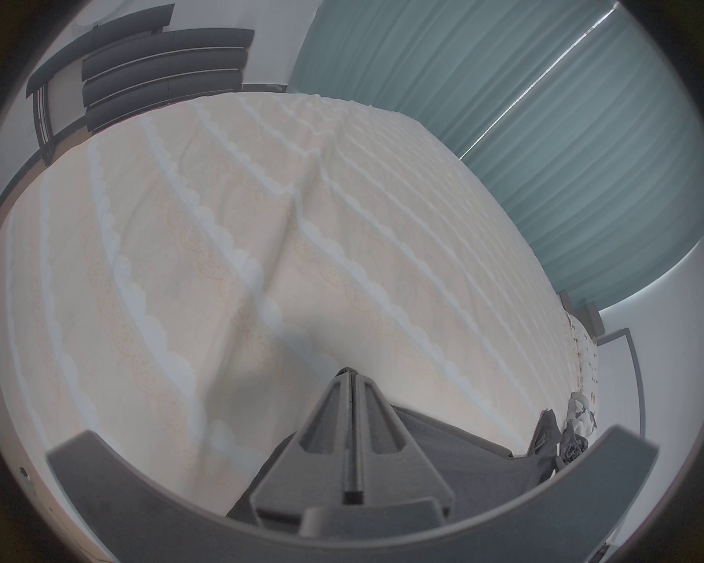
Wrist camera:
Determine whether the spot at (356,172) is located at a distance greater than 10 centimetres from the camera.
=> Yes.
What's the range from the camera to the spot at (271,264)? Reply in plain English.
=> Its depth is about 13.3 centimetres.
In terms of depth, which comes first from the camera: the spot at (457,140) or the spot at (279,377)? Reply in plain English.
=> Should be the spot at (279,377).
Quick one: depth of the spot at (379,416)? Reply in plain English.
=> The depth is 6.2 centimetres.
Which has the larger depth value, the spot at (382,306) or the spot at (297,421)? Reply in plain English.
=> The spot at (382,306) is more distant.
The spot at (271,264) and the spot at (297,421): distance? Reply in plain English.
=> Somewhere around 10.9 centimetres.
